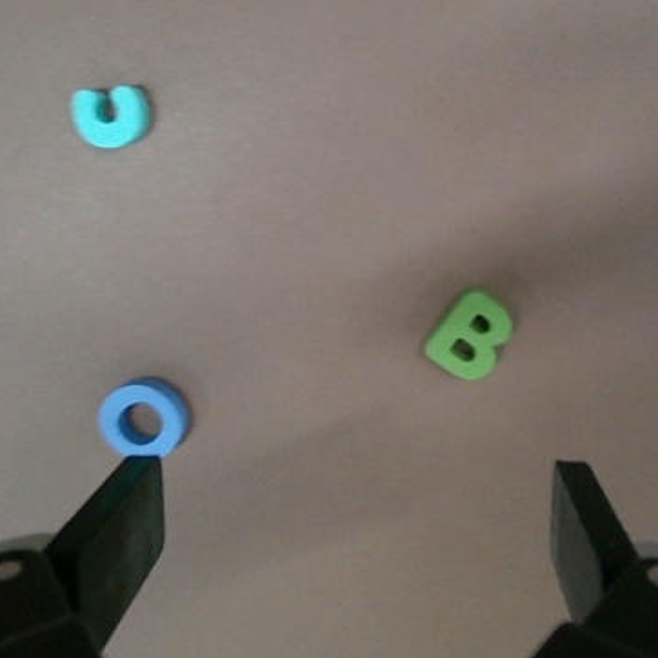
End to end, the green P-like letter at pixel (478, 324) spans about 3.2 centimeters.
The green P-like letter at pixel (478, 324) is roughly 2.3 centimeters across.
